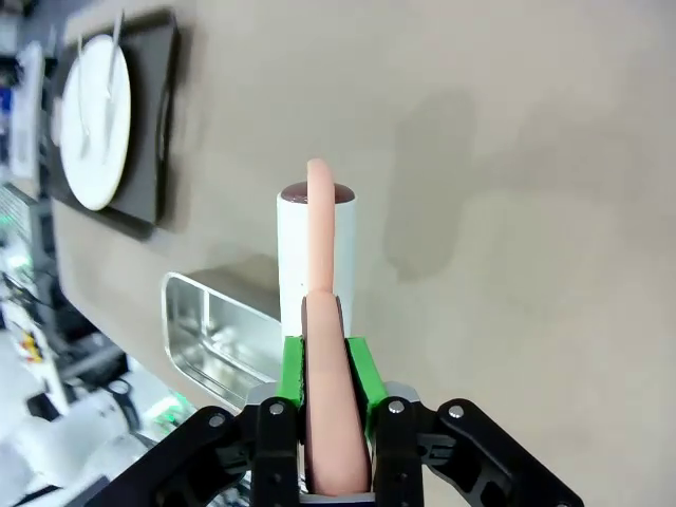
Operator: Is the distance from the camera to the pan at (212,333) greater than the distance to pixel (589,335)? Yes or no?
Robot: Yes
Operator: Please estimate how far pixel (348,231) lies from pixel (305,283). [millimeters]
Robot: Roughly 33 mm.
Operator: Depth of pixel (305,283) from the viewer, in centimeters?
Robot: Somewhere near 17.4 cm.
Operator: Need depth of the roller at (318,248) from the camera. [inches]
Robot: That's 6.5 in.
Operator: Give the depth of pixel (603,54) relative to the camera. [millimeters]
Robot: Somewhere near 194 mm.
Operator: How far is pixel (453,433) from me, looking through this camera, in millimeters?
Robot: I'd estimate 97 mm.
